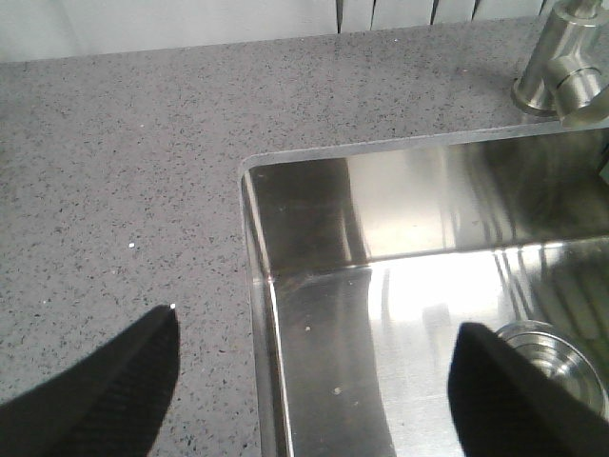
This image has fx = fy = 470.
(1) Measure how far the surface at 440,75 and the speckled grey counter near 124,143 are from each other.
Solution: ~30.9 cm
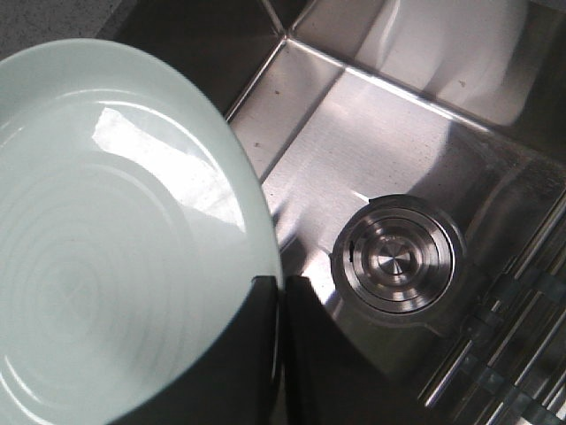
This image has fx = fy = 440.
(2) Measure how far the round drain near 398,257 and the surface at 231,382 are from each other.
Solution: ~38.2 cm
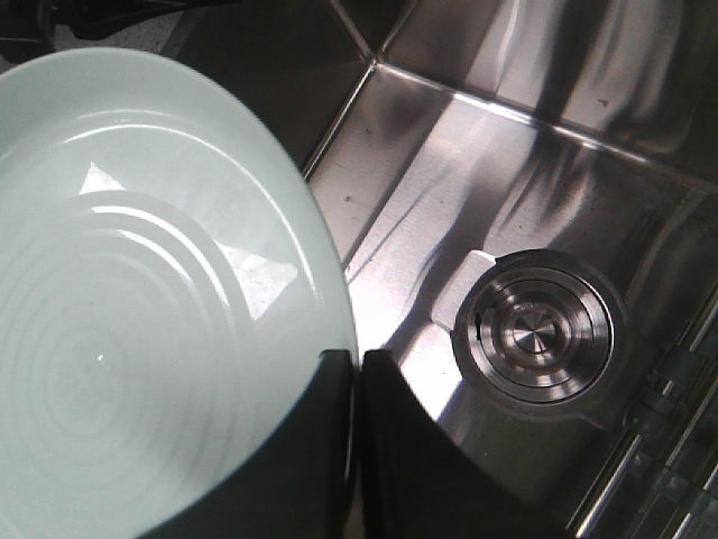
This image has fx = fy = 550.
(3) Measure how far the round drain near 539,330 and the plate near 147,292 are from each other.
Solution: ~33.5 cm
